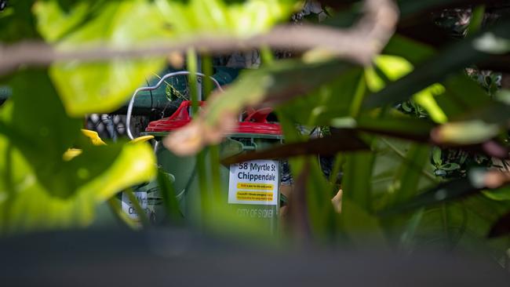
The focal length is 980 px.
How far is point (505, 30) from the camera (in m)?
1.850
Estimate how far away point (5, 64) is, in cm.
159.5
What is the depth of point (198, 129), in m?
1.691
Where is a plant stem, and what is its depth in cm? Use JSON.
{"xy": [193, 81], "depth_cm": 221.7}
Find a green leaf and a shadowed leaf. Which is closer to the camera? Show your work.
Green leaf: at (273, 85), depth ≈ 171.5 cm
Shadowed leaf: at (307, 148), depth ≈ 198.3 cm
Compare the depths: 171.5 < 198.3
Answer: green leaf
